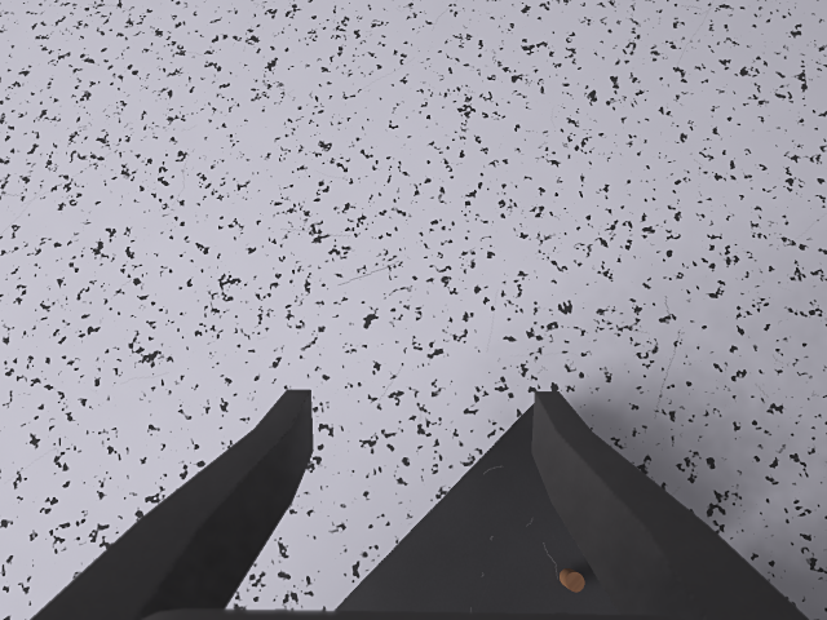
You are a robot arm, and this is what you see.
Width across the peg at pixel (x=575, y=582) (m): 0.006
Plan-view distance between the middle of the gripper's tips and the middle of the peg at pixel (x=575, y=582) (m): 0.070
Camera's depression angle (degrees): 72
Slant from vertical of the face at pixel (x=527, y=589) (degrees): 90
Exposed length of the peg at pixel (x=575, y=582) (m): 0.011
